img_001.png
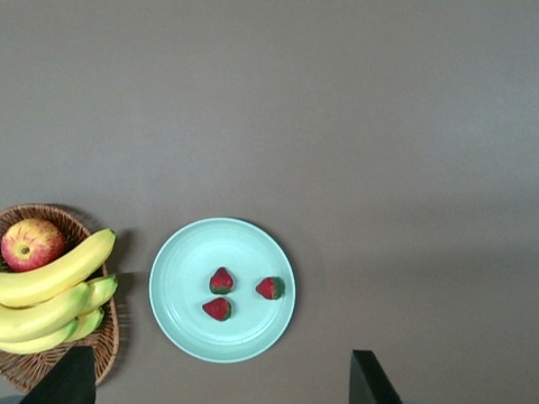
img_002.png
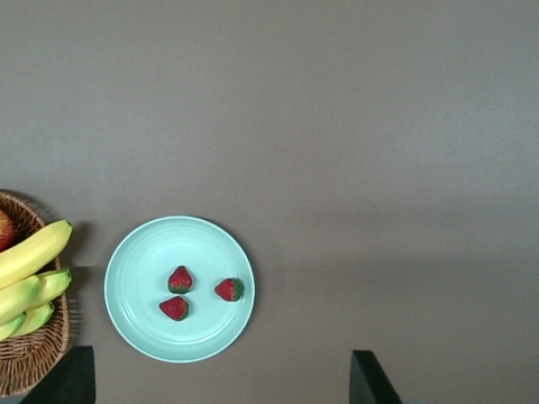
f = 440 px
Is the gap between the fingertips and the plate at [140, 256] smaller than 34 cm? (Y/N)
N

